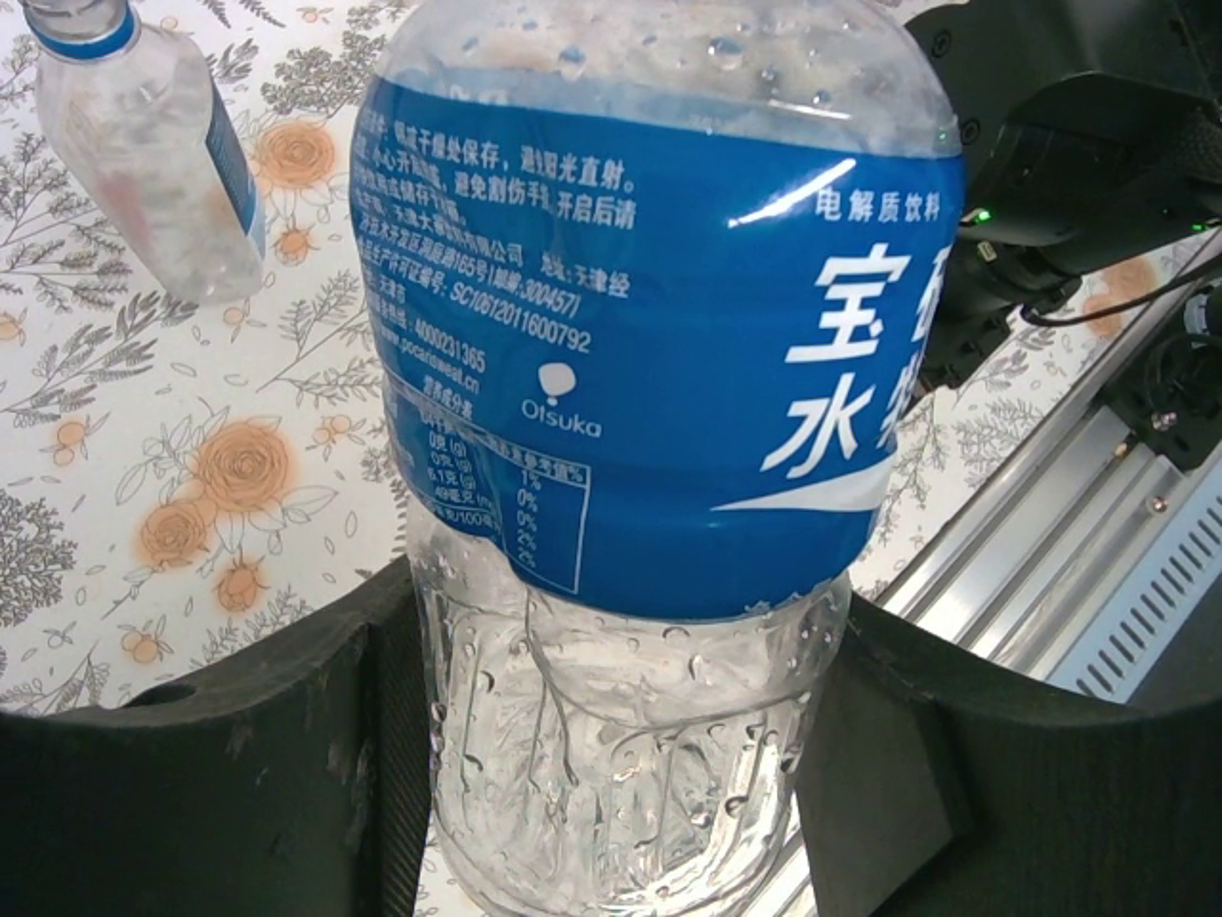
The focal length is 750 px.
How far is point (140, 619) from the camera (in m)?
0.33
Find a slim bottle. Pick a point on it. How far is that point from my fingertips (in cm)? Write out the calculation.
Where the fingertips would meet: at (610, 554), depth ≈ 14.9 cm
Slim bottle: at (144, 155), depth ≈ 26.6 cm
Ahead = object depth - fingertip depth = 26.6 - 14.9 = 11.7 cm
Right of the fingertips ≈ -16.6 cm
Down from the fingertips ≈ -12.8 cm
Straight-line distance = √(ahead² + right² + down²) = √(11.7² + (-16.6)² + (-12.8)²) = 24.0 cm
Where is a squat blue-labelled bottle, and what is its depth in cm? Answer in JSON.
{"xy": [640, 325], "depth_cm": 6.0}
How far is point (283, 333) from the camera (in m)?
0.37
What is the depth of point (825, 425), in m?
0.07
